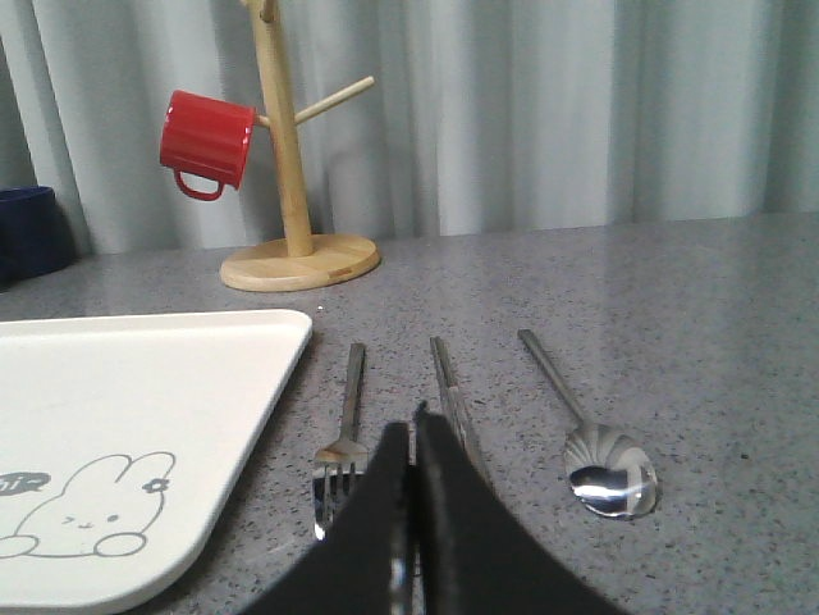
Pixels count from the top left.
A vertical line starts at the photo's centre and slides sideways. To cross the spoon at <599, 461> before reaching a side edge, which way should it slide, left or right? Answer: right
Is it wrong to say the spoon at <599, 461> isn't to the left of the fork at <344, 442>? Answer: no
